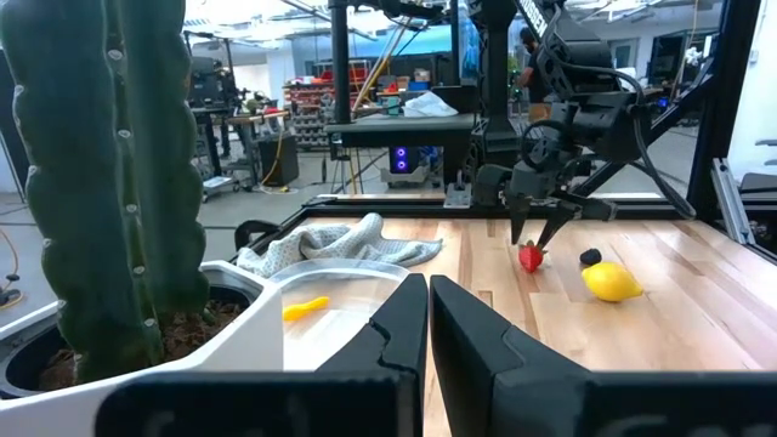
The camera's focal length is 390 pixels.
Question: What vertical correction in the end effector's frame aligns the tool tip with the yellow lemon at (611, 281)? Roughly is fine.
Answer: Move the gripper 170 millimetres down.

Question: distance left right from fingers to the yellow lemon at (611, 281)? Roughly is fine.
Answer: Probably 251 millimetres to the right.

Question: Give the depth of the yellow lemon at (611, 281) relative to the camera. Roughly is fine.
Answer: About 469 millimetres from the camera.

